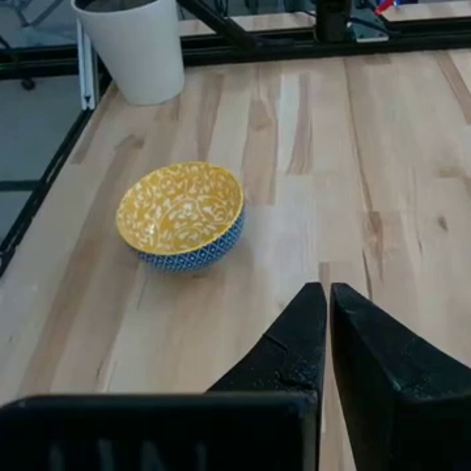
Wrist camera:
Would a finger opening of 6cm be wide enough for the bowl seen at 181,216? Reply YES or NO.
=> NO
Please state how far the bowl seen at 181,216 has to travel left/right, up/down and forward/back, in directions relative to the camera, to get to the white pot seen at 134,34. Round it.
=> left 8cm, then up 23cm, then forward 8cm
